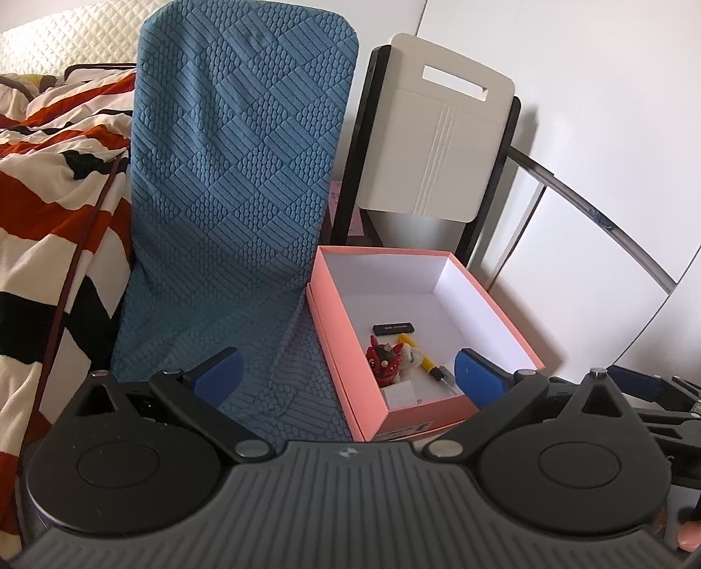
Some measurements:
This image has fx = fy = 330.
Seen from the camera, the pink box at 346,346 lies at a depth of 444 mm.
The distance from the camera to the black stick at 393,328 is 614 mm.
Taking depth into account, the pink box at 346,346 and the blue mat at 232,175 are 327 mm apart.
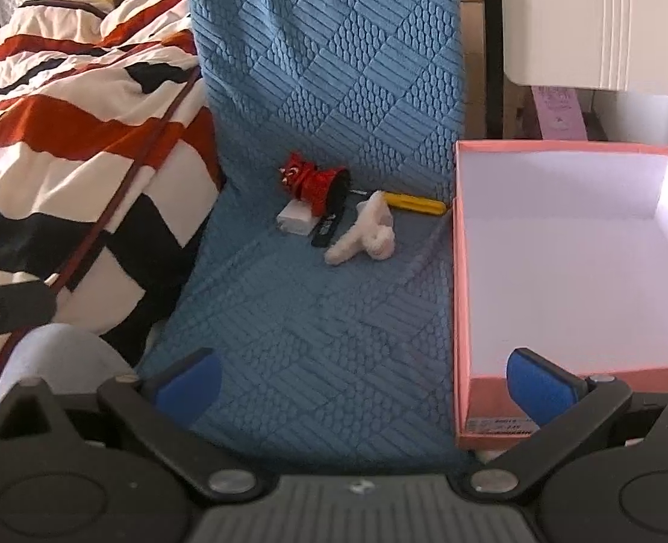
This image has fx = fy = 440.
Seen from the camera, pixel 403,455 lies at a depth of 363 mm.
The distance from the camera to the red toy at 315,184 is 575 mm.
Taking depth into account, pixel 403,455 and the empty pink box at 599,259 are 338 mm apart.
